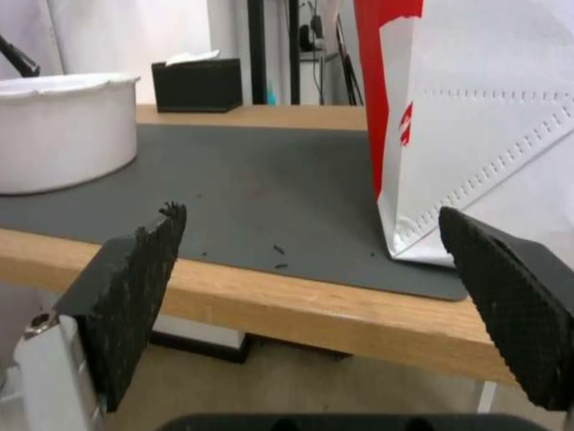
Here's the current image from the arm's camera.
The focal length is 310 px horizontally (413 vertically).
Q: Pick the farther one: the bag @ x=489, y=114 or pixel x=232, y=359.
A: Pixel x=232, y=359.
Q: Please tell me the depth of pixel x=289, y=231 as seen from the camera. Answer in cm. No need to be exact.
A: 30 cm.
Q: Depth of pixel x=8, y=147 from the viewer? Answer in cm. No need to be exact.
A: 36 cm.
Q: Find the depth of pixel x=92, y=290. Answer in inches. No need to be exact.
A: 3 in.
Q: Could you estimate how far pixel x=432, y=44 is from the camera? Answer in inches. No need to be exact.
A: 8 in.
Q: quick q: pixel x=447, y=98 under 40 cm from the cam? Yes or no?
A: Yes.
